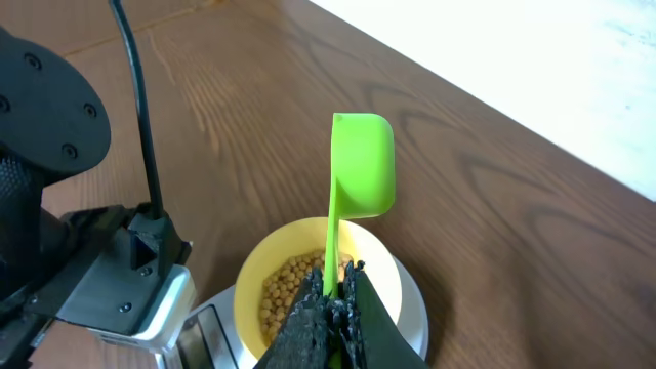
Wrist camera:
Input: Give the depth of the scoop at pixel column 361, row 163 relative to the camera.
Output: Depth: 113 mm.
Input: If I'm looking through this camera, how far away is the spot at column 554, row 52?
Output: About 357 mm from the camera.
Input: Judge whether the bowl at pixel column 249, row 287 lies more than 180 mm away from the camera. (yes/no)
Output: Yes
